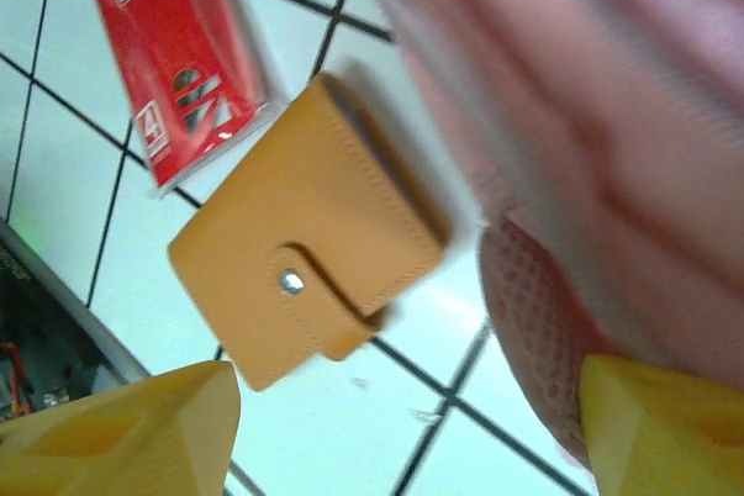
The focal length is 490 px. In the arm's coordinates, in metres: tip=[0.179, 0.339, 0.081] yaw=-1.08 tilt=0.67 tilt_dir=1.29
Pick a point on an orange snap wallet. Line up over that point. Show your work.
Orange snap wallet: at (309, 231)
Where the gripper would land: (513, 309)
Gap right in the image ≈ -0.067 m
Gap up in the image ≈ 0.026 m
Image right, in the arm's axes = (cos(yaw), sin(yaw)) = (cos(-1.08), sin(-1.08)) = (0.471, -0.882)
Image up, in the arm's axes = (-sin(yaw), cos(yaw)) = (0.882, 0.471)
Move = gap right · image right + gap up · image up = -0.067 · (0.471, -0.882) + 0.026 · (0.882, 0.471) = (-0.009, 0.071) m
Target = tip + move = (0.179, 0.339) + (-0.009, 0.071) = (0.170, 0.410) m
Length of the move = √((-0.009)² + 0.071²) = 0.072 m
Lined up to begin with (within 0.02 m)? 0.072 ≥ 0.02, so no
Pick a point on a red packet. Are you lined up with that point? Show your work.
Red packet: at (165, 15)
Where the gripper would land: (513, 309)
Gap right in the image ≈ -0.148 m
Gap up in the image ≈ 0.119 m
Image right, in the arm's axes = (cos(yaw), sin(yaw)) = (cos(-1.08), sin(-1.08)) = (0.471, -0.882)
Image up, in the arm's axes = (-sin(yaw), cos(yaw)) = (0.882, 0.471)
Move = gap right · image right + gap up · image up = -0.148 · (0.471, -0.882) + 0.119 · (0.882, 0.471) = (0.035, 0.187) m
Target = tip + move = (0.179, 0.339) + (0.035, 0.187) = (0.214, 0.526) m
Length of the move = √(0.035² + 0.187²) = 0.190 m
Lined up (within 0.02 m)? 0.190 ≥ 0.02, so no
